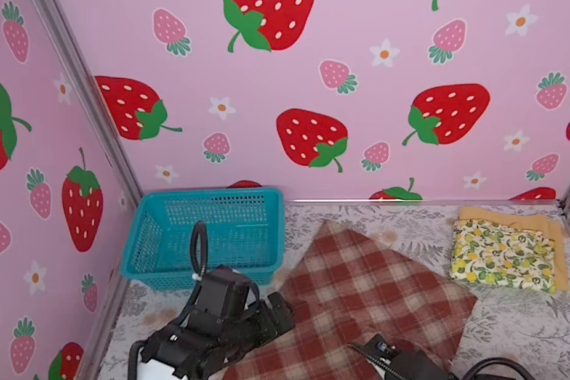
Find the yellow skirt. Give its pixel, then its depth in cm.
(538, 223), 118.2 cm
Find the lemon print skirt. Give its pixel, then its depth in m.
(516, 258), 1.079 m
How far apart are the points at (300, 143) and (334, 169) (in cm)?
11.7
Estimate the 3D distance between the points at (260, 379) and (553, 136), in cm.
90.7
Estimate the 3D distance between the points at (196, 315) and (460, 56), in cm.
76.3
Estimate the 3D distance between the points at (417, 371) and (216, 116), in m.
0.784
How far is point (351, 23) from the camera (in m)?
0.917
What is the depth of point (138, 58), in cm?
95.4
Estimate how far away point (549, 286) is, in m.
1.017
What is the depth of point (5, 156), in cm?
76.4
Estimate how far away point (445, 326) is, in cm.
96.8
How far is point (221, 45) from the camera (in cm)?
94.4
